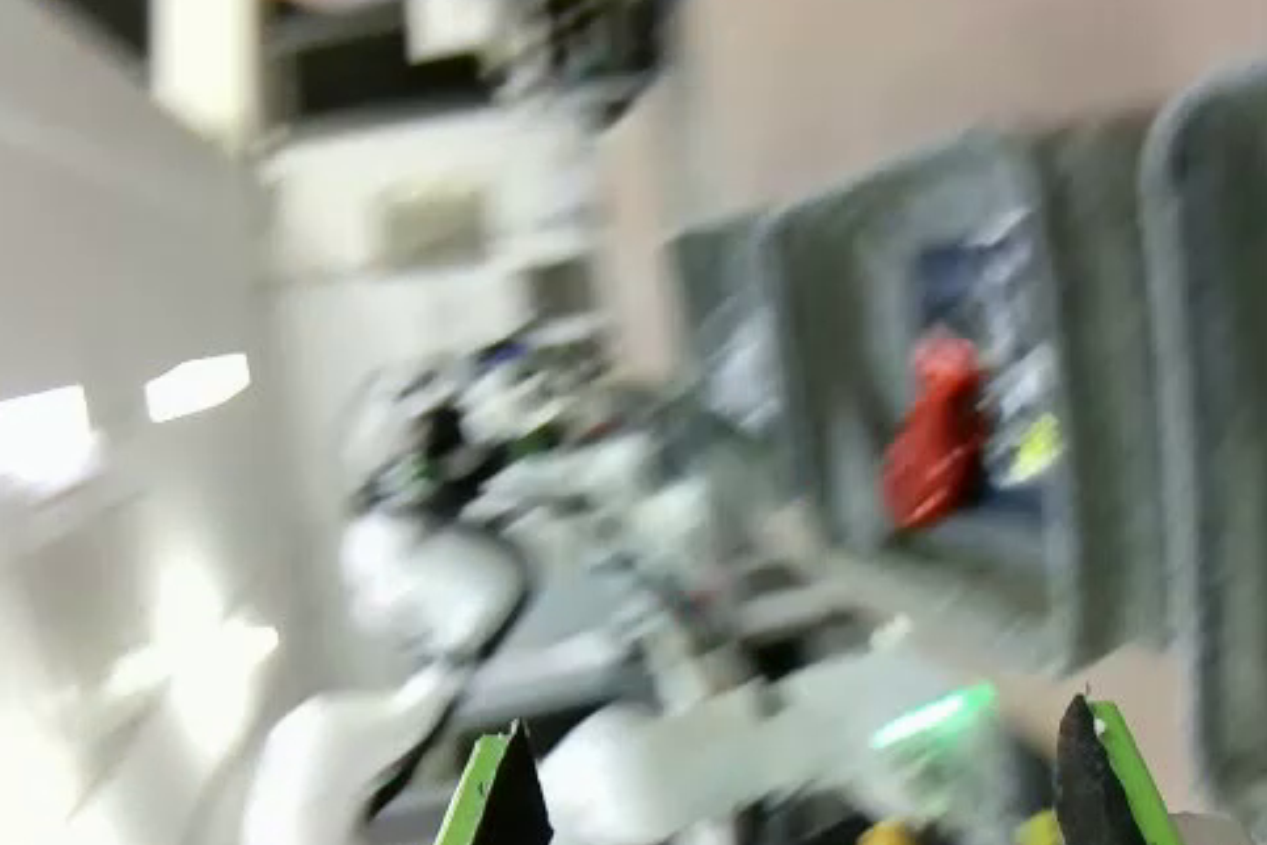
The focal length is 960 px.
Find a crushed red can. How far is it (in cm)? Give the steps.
Position in the image: (937, 426)
Opposite edges: (901, 429), (982, 440)
Span in the image = sqrt((982 - 901)^2 + (440 - 429)^2) = 82 px
Real span ≈ 4.6 cm
Distance from the camera = focal length * real span / span in the image = 960 * 4.6 / 82 = 53.9 cm
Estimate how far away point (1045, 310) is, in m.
0.327
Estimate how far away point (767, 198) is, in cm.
85.3
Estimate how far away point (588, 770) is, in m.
0.821
